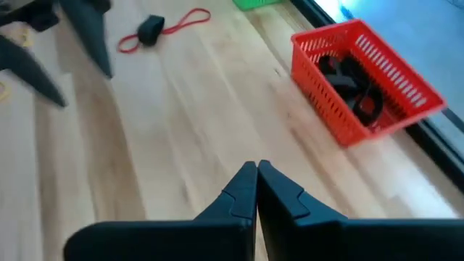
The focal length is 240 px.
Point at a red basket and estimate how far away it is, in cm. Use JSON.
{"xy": [337, 40], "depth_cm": 31.8}
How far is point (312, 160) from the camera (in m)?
0.266
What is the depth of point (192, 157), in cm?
25.6
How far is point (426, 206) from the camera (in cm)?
25.0
